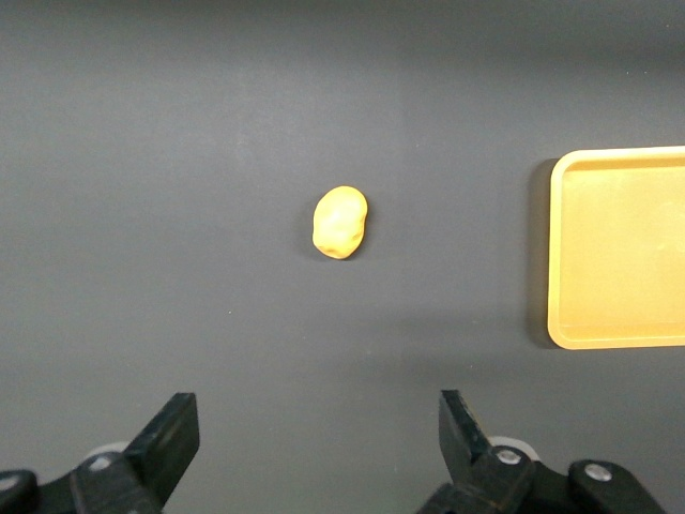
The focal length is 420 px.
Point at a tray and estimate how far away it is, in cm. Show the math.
Position in the image: (617, 206)
Edge pixels: (616, 149), (616, 347)
Size in pixels = 347 - 149 = 198 px
Physical size ≈ 26.2 cm
Distance from the camera = focal length * physical size / size in pixels = 420 * 26.2 / 198 = 55.6 cm
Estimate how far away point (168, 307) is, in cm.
58.2
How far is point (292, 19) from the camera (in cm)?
53.3
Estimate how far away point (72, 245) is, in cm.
57.1
